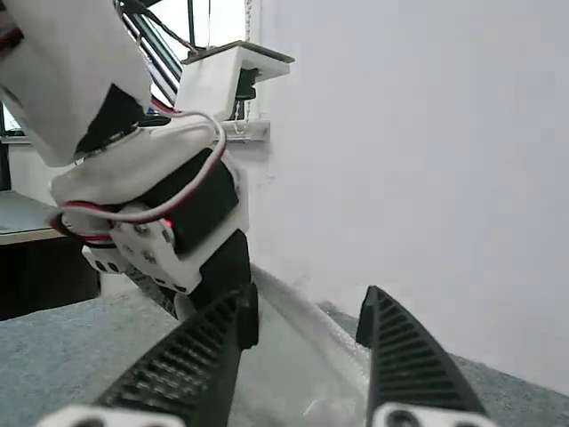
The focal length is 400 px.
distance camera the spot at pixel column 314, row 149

About 56.7 cm.

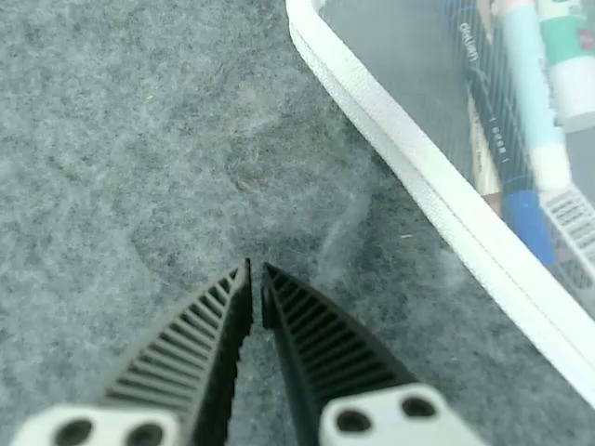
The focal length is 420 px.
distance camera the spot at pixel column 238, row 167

About 15.3 cm.

